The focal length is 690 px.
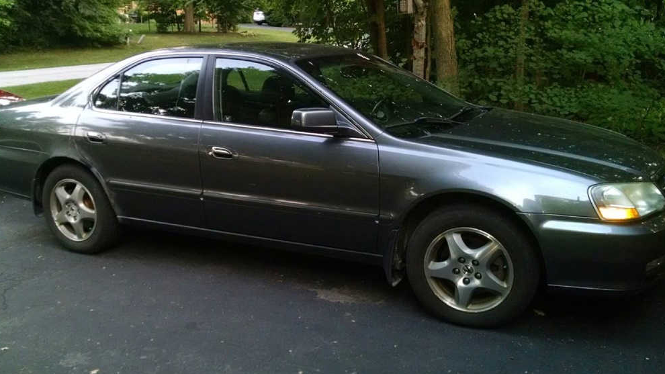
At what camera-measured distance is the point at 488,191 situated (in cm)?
375

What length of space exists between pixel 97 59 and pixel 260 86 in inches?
937

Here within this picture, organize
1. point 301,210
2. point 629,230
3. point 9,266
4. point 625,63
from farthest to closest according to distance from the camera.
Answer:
point 625,63
point 9,266
point 301,210
point 629,230

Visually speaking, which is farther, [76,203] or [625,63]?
[625,63]

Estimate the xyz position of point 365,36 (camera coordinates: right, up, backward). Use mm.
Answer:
(581, 2629, -11979)

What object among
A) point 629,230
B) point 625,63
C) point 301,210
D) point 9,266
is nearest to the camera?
point 629,230

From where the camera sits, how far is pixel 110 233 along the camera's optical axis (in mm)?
5235

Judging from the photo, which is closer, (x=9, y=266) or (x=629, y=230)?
(x=629, y=230)

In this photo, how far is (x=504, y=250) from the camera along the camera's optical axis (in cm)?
377

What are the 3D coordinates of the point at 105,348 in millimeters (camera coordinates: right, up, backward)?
(-1260, -895, -3841)

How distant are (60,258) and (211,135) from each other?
1732 millimetres

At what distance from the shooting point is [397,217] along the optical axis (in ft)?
13.3

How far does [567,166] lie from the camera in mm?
3745

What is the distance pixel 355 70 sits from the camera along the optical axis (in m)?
4.86

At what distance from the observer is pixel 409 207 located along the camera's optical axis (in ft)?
13.1

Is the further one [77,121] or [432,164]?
[77,121]

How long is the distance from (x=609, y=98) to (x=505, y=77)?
1365 millimetres

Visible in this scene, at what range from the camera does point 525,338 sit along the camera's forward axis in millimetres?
3839

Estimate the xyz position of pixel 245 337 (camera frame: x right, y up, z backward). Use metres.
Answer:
(-0.49, -0.85, -3.93)

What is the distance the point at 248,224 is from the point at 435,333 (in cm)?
143

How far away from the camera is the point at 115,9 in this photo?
107 feet

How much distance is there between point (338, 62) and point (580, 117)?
498 centimetres

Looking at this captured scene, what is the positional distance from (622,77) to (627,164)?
4.94 m
